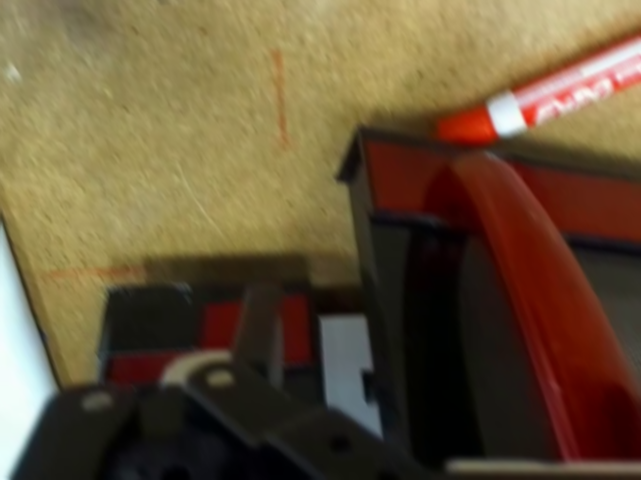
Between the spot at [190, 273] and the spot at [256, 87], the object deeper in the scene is the spot at [190, 273].
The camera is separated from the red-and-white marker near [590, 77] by 27.6 cm.
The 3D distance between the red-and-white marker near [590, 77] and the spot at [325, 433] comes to 23.1 cm.
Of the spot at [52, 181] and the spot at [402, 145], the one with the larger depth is the spot at [52, 181].
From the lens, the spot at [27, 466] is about 9.4 cm away.
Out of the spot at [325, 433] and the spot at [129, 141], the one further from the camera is the spot at [129, 141].
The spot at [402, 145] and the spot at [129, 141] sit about 12.3 cm from each other.
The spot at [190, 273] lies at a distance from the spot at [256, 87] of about 12.7 cm.
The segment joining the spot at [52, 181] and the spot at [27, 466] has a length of 25.1 cm.
